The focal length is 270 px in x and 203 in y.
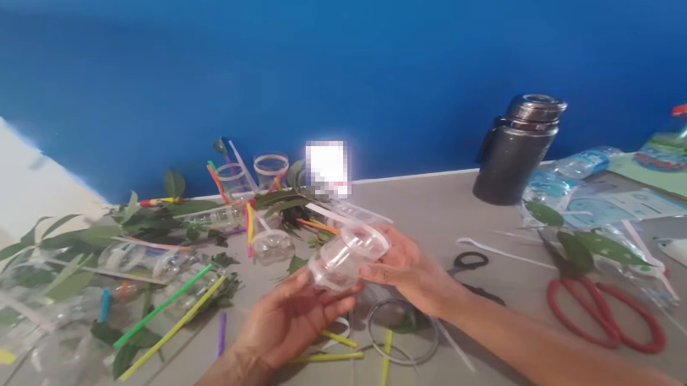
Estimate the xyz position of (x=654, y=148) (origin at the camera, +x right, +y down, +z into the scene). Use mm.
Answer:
(651, -127, 580)

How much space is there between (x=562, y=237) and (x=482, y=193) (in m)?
0.167

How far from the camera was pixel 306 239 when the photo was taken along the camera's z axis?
493mm

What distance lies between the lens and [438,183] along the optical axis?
602 mm

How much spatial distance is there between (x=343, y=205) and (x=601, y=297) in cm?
37.5

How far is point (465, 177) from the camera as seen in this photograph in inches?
23.61

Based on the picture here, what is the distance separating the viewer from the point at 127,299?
412mm

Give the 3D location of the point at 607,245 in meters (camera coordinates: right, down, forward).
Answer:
(0.358, 0.091, 0.404)

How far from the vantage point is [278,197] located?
0.512m

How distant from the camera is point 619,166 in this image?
24.90 inches

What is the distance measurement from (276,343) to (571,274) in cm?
41.4

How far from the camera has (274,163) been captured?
0.494 metres

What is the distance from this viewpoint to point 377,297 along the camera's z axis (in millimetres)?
406

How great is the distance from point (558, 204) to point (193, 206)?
71.1 cm

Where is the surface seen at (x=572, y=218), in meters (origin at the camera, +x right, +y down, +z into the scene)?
(0.411, 0.057, 0.520)

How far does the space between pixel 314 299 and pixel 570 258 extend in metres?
0.379

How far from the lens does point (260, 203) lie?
1.678 feet

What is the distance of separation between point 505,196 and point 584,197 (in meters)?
0.171
